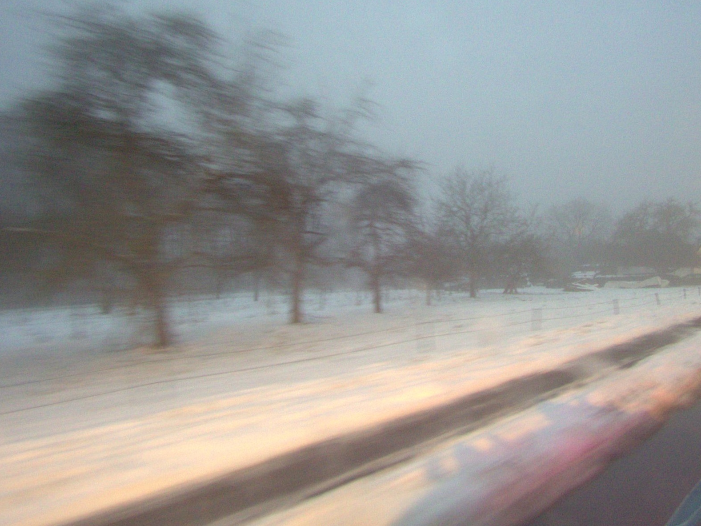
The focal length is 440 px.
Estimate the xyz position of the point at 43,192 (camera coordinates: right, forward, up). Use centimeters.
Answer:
(-693, 1019, 153)

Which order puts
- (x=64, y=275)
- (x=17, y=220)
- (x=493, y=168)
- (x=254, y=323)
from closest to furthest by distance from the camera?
1. (x=64, y=275)
2. (x=17, y=220)
3. (x=254, y=323)
4. (x=493, y=168)

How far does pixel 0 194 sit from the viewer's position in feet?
31.3

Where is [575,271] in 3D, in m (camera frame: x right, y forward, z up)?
(27.09, 52.12, -0.92)

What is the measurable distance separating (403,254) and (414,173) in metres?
4.05

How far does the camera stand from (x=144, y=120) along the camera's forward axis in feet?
8.67

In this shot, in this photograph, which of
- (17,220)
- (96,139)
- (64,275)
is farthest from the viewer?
(17,220)

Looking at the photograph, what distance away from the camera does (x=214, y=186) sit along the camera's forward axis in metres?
9.43

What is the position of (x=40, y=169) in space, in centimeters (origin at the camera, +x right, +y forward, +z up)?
(-686, 998, 200)

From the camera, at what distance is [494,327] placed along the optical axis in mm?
9454

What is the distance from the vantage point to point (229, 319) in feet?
60.9

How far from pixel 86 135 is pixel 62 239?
80.0 inches

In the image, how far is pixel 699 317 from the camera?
10713 millimetres

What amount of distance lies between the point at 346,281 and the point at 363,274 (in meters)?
1.80

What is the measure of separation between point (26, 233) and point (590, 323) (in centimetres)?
1197

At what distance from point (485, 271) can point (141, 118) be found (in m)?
32.5

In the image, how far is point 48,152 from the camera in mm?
10017

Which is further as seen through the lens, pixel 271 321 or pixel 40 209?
pixel 271 321

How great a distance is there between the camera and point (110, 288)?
7782 mm

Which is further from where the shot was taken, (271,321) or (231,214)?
(271,321)

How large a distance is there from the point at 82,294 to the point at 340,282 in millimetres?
4717

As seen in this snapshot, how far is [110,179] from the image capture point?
27.4 feet

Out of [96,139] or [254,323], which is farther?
[254,323]
